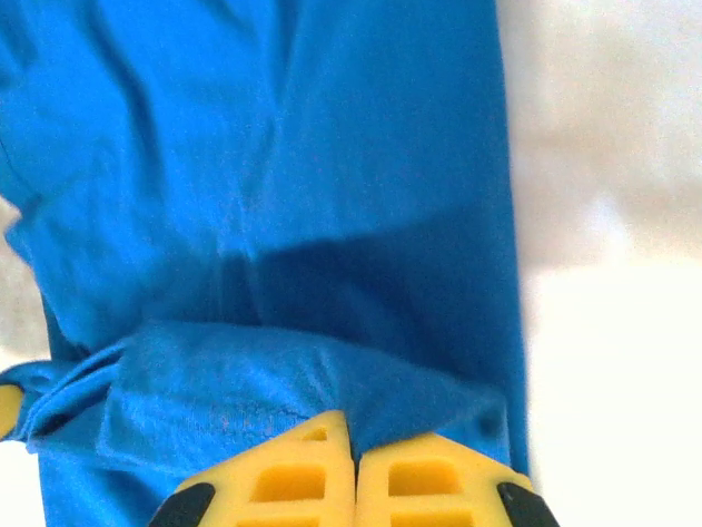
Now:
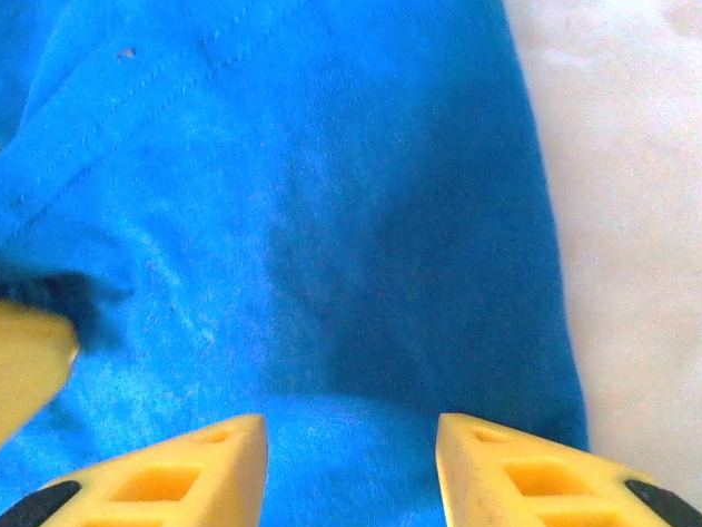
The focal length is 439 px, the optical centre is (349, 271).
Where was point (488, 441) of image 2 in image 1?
on the gripper
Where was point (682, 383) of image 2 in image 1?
out of view
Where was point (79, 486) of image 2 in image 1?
on the gripper
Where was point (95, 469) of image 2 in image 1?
on the gripper
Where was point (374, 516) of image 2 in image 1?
out of view
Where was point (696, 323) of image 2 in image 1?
out of view
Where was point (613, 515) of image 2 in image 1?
on the gripper
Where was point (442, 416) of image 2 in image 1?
on the gripper
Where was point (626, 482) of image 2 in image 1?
on the gripper
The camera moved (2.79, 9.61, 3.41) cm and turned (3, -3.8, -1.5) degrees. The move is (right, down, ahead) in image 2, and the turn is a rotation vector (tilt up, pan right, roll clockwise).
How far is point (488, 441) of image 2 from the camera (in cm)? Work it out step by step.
In image 1: it moves with the camera, so can't triangulate
Depth ≈ 7.8 cm
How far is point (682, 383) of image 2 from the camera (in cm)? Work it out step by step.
In image 1: out of view, so can't triangulate
Depth ≈ 7.8 cm
